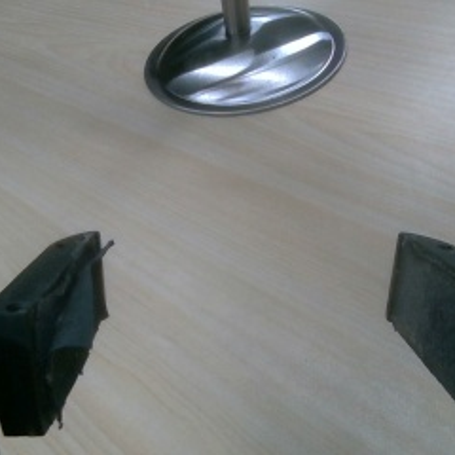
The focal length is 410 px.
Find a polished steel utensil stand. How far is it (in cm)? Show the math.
Position in the image: (243, 59)
Edges: (148, 57), (344, 57)
Apparent span = 344 - 148 = 196 px
Physical span ≈ 14.3 cm
Depth = focal length · physical span / apparent span = 410 · 14.3 / 196 = 29.9 cm
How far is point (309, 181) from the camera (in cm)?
21.8
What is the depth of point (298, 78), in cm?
26.9
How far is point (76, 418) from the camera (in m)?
0.164
